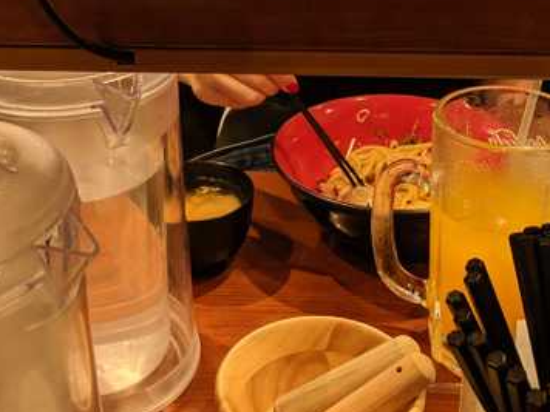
From where the picture was taken, the tall glass mug at pixel 481,193 is about 74.6 cm away.
Between the clear plastic pitcher at pixel 116,218 and the tall glass mug at pixel 481,193, the distance is 20.0 cm.
